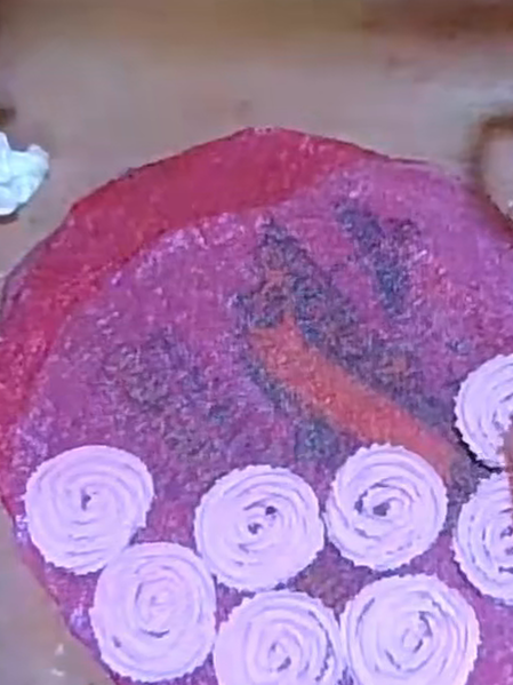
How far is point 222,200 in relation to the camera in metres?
0.604

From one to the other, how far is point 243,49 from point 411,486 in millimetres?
367

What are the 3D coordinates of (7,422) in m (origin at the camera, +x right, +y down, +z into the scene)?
(-0.158, 0.055, 0.551)

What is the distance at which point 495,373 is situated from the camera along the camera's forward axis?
526 mm

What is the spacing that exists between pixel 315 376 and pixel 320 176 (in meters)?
0.149

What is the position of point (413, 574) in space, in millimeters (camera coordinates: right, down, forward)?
(96, 142, 477)

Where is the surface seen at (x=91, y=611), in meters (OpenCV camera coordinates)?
(-0.101, 0.165, 0.493)

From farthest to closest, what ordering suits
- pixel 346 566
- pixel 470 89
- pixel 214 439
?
pixel 470 89, pixel 214 439, pixel 346 566

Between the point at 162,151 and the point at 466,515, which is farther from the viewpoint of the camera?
the point at 162,151

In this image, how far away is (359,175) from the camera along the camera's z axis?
0.601 m

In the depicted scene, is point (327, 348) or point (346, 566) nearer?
point (346, 566)

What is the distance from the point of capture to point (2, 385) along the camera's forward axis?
1.853 ft

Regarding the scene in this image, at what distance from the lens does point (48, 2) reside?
704 millimetres

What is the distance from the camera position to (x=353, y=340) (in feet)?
1.813

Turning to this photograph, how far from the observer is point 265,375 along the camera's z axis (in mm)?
549

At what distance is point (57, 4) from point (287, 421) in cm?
37.9

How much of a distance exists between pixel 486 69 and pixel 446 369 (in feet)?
0.813

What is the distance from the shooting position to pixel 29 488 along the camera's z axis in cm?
52.7

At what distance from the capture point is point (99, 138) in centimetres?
65.2

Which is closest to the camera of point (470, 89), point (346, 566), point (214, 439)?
point (346, 566)

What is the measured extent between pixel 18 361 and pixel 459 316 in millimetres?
295

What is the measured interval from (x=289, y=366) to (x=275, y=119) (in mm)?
205
